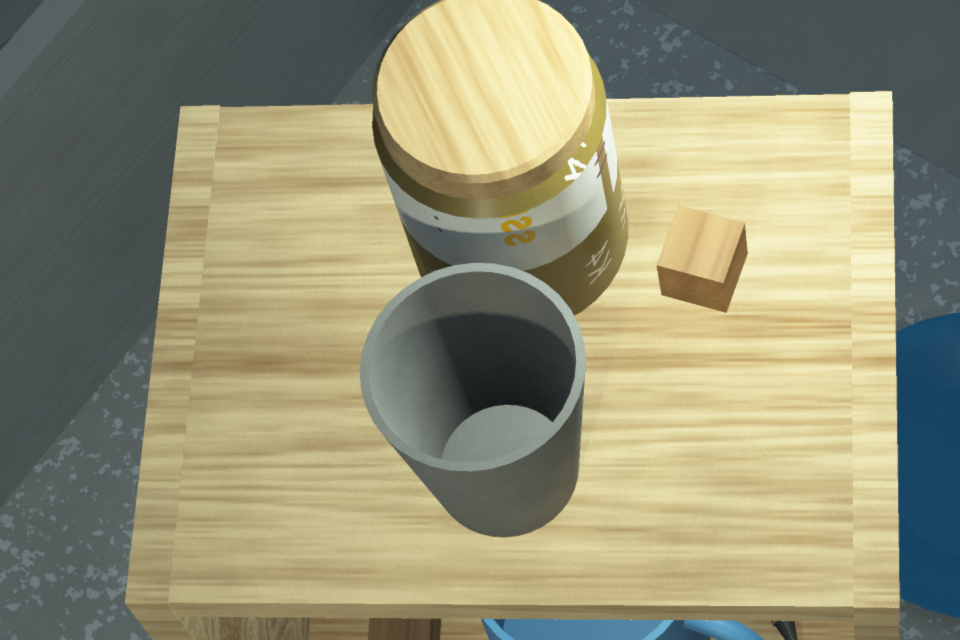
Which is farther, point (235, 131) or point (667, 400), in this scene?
point (235, 131)

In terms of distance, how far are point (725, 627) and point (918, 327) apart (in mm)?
657

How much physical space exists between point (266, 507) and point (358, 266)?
3.72 inches

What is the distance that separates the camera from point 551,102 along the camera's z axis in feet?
2.763

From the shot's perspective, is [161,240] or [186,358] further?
[161,240]

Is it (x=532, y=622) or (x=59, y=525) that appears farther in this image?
(x=59, y=525)

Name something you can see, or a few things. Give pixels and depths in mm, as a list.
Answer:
- jar (501,145): 838 mm
- cup (481,393): 910 mm

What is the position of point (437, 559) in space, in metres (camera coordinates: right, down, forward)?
(-0.014, 0.080, 0.902)

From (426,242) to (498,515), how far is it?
0.093m

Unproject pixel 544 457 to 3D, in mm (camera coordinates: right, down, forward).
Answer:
(20, 43, 834)

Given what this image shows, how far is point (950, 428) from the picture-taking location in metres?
1.635

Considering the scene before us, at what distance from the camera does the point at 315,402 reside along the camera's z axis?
933mm

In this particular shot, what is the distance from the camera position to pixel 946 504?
1.615 meters

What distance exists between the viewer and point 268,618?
3.481ft

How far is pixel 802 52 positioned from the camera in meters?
2.743

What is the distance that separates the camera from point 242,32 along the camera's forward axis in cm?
164.6

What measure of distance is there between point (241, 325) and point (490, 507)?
0.136 m

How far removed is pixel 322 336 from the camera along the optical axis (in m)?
0.943
